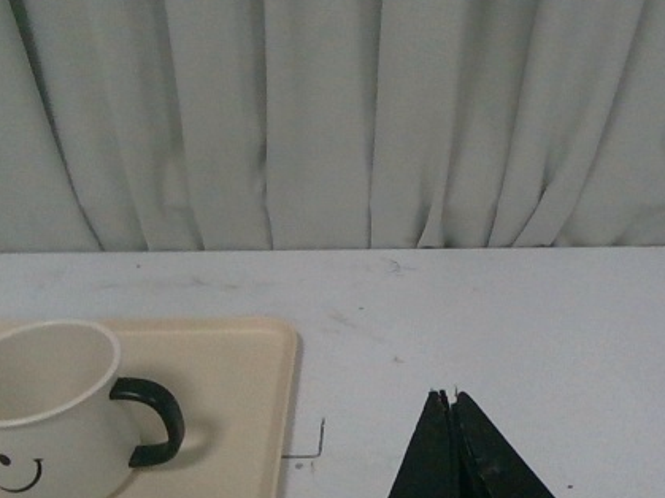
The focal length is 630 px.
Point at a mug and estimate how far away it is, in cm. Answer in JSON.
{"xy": [34, 397], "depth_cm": 40.4}
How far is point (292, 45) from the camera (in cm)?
51.2
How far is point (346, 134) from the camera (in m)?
0.57
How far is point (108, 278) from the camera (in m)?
0.62
